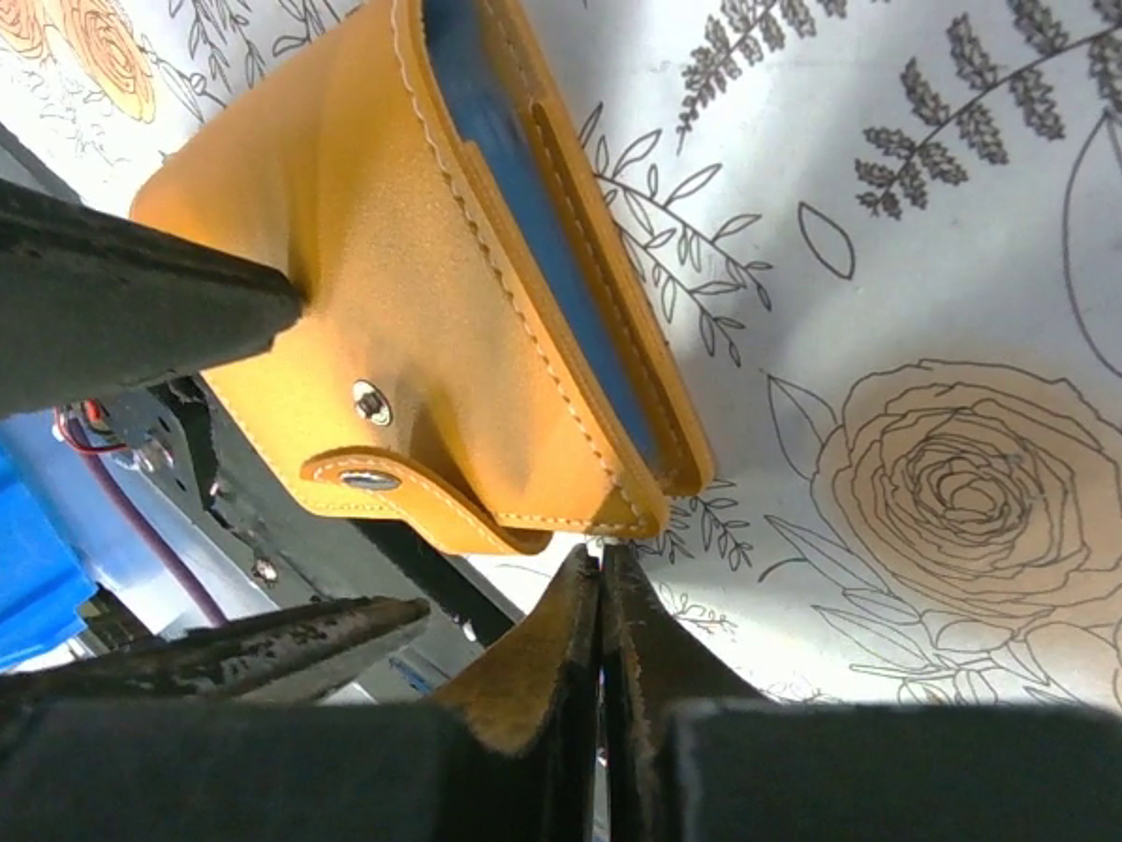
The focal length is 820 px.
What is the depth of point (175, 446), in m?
0.27
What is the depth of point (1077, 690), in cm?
10.3
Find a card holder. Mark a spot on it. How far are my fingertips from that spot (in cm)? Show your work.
Where the fingertips would meet: pixel (602, 560), depth: about 14.9 cm
Card holder: pixel (463, 405), depth: about 11.8 cm
Ahead = object depth - fingertip depth = 11.8 - 14.9 = -3.1 cm
Right of the fingertips: about -2.0 cm
Down from the fingertips: about -2.6 cm
Straight-line distance = sqrt(ahead^2 + right^2 + down^2) = sqrt((-3.1)^2 + (-2.0)^2 + (-2.6)^2) = 4.5 cm
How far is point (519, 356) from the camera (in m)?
0.10
